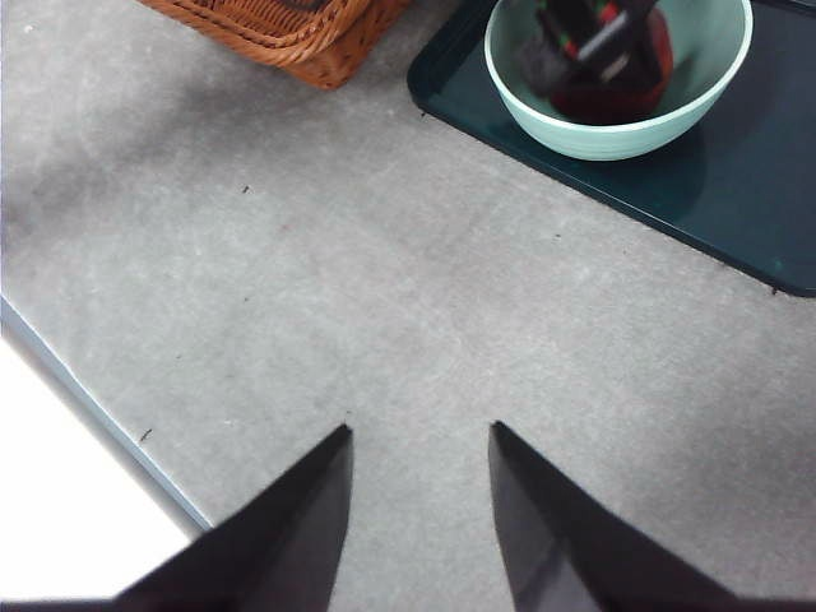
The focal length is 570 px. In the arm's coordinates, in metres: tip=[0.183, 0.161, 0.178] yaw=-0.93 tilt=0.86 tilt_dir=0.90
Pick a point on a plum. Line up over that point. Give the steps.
Plum: pixel (620, 105)
Going straight down, the gripper lands at: (515, 517)
Offset right in the image ≈ 0.068 m
Offset up in the image ≈ 0.188 m
Image right, in the arm's axes = (cos(yaw), sin(yaw)) = (cos(-0.93), sin(-0.93)) = (0.598, -0.802)
Image up, in the arm's axes = (-sin(yaw), cos(yaw)) = (0.802, 0.598)
Move = offset right × image right + offset up × image up = 0.068 × (0.598, -0.802) + 0.188 × (0.802, 0.598) = (0.191, 0.058) m
Goal = tip + move = (0.183, 0.161) + (0.191, 0.058) = (0.374, 0.219) m
Distance to move = √(0.191² + 0.058²) = 0.200 m
Already lined up (within 0.02 m)? 0.200 ≥ 0.02, so no
